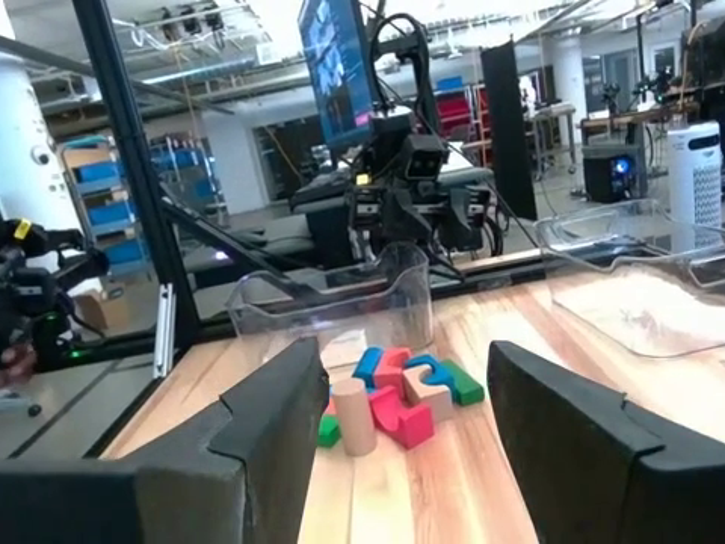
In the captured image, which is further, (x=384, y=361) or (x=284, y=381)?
(x=384, y=361)

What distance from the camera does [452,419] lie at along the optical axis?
16.91 inches

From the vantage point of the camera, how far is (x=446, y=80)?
425.3 cm

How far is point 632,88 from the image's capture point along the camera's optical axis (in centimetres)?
428.5

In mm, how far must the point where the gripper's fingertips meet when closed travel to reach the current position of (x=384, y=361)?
393

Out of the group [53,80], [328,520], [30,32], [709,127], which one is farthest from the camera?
[53,80]

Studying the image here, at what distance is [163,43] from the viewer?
13.909ft

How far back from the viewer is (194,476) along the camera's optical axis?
0.160 ft

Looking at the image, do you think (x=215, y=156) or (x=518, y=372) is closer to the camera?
(x=518, y=372)

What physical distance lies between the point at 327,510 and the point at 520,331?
12.79 inches

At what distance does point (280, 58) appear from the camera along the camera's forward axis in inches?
174.74

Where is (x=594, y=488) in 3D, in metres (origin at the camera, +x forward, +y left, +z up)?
(0.063, -0.030, -0.028)

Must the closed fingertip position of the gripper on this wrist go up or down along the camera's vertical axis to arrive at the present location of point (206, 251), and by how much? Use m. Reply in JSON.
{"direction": "up", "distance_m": 0.055}

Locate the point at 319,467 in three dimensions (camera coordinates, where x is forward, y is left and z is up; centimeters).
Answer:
(40.0, 3.5, -16.1)

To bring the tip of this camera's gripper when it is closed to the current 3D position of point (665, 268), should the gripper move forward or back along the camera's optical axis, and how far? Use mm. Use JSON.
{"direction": "forward", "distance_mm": 337}

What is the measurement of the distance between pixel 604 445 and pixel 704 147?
2339 millimetres

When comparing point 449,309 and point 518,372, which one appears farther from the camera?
point 449,309

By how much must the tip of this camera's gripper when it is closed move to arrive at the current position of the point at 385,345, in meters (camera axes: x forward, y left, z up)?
(0.463, -0.017, -0.066)

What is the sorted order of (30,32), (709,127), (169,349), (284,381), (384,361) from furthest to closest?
(30,32)
(709,127)
(169,349)
(384,361)
(284,381)

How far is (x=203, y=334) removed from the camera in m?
0.76

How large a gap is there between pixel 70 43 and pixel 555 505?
4.67 metres

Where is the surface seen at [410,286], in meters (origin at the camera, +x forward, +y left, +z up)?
(0.561, -0.054, -0.016)

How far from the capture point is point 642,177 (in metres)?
3.60

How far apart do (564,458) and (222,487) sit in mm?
48

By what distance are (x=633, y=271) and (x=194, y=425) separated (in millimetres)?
493

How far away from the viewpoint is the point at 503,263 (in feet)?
2.50

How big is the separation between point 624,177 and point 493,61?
6.626 feet
